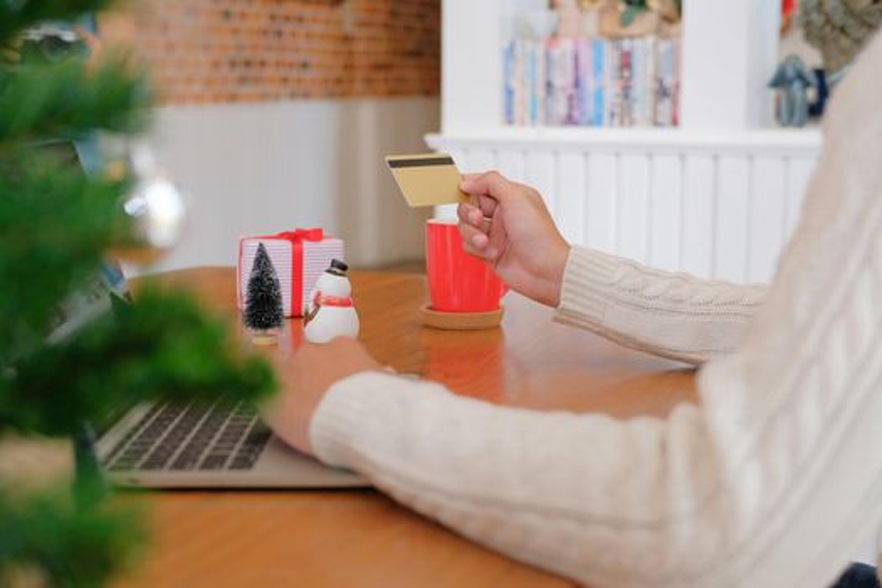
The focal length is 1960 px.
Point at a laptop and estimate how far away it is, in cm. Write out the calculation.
Location: (207, 451)
Opposite edges: (99, 437), (368, 484)
Size in the image = sqrt((368 - 99)^2 + (484 - 437)^2) = 273 px
True size: about 22.7 cm
Depth = focal length * true size / size in the image = 1960 * 22.7 / 273 = 163.0 cm
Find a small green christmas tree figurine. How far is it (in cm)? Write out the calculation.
Location: (264, 299)
Opposite edges: (262, 244), (264, 343)
Size in the image = sqrt((264 - 262)^2 + (343 - 244)^2) = 99 px
True size: about 10.5 cm
Depth = focal length * true size / size in the image = 1960 * 10.5 / 99 = 207.9 cm
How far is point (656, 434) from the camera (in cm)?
146.4
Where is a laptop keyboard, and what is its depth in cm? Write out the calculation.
Location: (192, 439)
Opposite edges: (105, 459), (271, 432)
Size in the image = sqrt((271 - 105)^2 + (459 - 432)^2) = 168 px
True size: about 14.2 cm
Depth = focal length * true size / size in the image = 1960 * 14.2 / 168 = 165.7 cm
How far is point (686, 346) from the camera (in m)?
1.972
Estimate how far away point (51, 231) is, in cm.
105.4
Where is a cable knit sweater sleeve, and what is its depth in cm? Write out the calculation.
Location: (656, 306)
Opposite edges: (563, 286), (745, 325)
Size in the image = sqrt((745 - 563)^2 + (325 - 286)^2) = 186 px
True size: about 18.8 cm
Depth = focal length * true size / size in the image = 1960 * 18.8 / 186 = 198.1 cm
